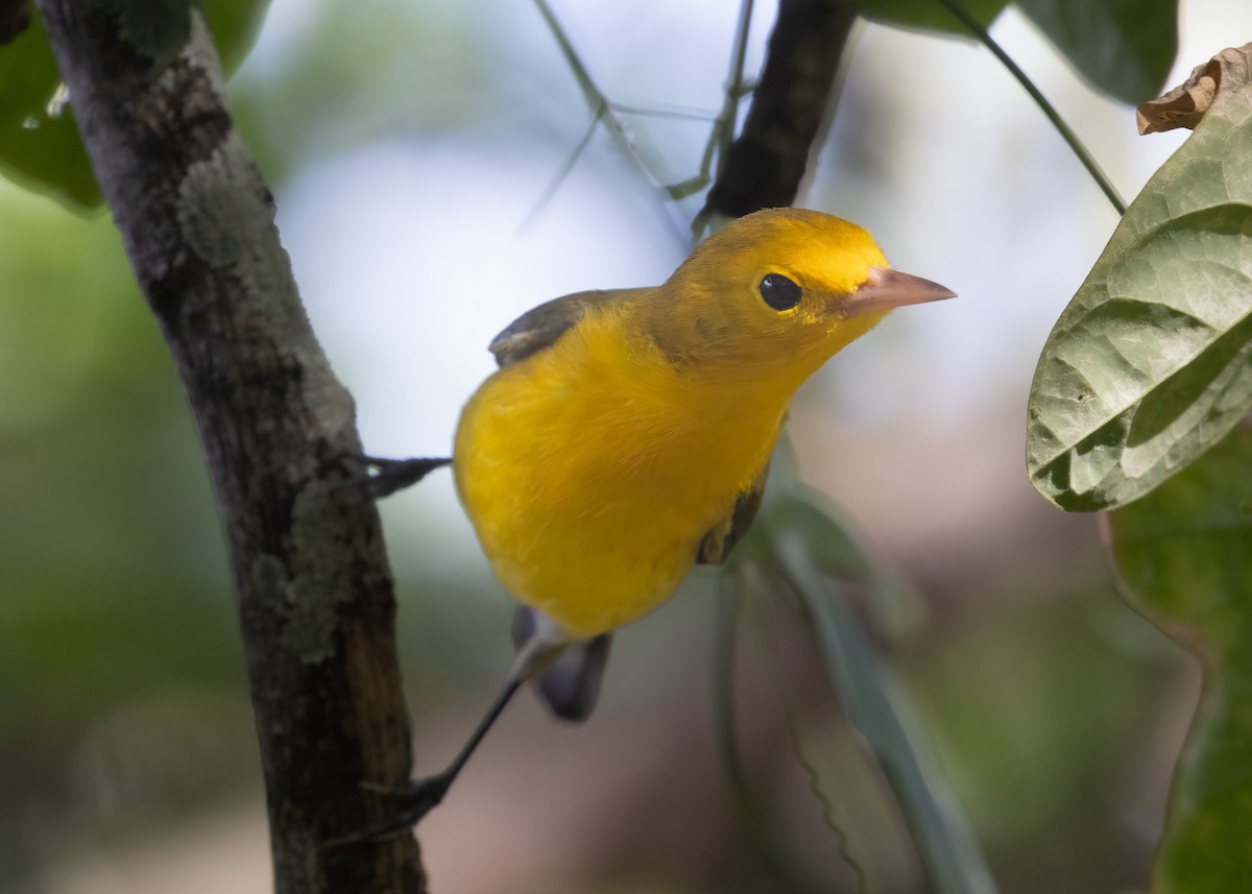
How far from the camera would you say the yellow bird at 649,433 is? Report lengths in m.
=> about 0.224 m
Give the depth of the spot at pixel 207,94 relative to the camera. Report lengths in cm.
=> about 21.5 cm
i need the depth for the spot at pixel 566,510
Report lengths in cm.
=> about 22.7 cm
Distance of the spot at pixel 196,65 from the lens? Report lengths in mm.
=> about 214 mm
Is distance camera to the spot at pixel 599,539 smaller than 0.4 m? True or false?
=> true
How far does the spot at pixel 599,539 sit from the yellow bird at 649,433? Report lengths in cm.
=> about 1.6 cm
